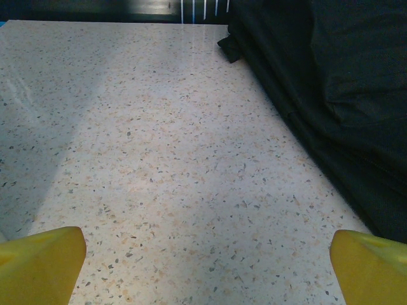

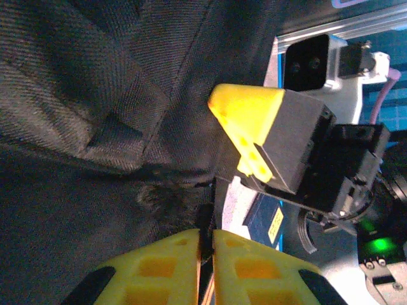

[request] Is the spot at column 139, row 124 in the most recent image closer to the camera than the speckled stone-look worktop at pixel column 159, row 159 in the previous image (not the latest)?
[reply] Yes
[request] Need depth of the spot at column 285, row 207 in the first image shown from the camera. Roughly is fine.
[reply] 18 centimetres
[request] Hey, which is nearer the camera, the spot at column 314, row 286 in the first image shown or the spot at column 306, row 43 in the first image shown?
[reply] The spot at column 314, row 286 in the first image shown
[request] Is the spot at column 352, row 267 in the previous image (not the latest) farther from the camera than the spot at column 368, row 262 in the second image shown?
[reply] No
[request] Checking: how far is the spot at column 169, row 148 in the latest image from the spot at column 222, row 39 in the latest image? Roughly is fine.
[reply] 7 centimetres
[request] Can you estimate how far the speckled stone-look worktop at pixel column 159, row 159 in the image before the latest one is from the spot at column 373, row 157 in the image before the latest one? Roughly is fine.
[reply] 16 centimetres
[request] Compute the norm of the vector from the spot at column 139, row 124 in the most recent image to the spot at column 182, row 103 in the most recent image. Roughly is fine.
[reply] 3 centimetres
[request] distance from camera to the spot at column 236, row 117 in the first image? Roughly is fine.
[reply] 25 centimetres
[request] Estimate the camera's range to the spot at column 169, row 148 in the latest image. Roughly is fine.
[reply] 12 centimetres
